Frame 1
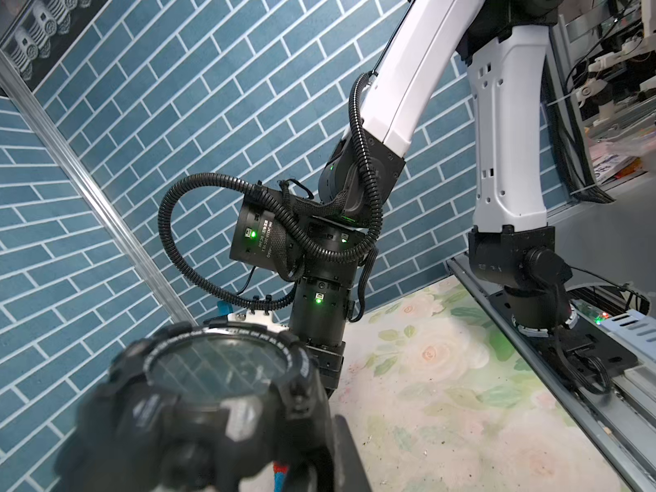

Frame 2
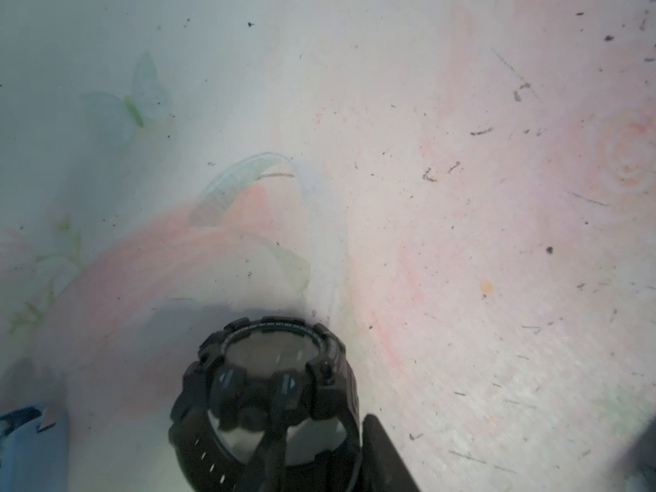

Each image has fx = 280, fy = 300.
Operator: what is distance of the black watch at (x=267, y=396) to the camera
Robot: about 83 millimetres
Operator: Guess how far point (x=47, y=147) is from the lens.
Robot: about 136 millimetres
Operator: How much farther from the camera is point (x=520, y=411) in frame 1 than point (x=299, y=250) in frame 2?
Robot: 168 millimetres
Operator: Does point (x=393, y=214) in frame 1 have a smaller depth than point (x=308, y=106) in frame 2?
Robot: no
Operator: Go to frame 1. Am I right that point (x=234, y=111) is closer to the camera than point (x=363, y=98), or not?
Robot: no
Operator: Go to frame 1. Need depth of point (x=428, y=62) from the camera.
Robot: about 272 millimetres
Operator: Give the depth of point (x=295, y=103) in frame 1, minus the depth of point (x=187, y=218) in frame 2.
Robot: 469 millimetres
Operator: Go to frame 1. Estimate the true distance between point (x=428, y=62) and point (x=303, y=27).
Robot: about 401 millimetres
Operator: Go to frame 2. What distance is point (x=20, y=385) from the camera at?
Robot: about 125 millimetres
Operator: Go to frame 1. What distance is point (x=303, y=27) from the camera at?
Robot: about 562 millimetres
